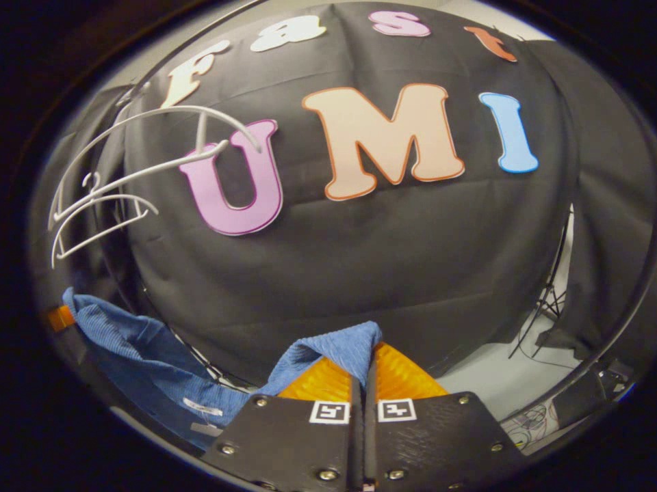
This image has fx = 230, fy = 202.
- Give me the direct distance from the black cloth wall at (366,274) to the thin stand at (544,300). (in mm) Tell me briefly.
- Around 999 mm, point to point.
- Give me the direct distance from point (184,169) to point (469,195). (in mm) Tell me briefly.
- Around 755 mm, point to point.
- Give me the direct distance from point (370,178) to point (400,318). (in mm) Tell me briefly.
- Around 433 mm, point to point.
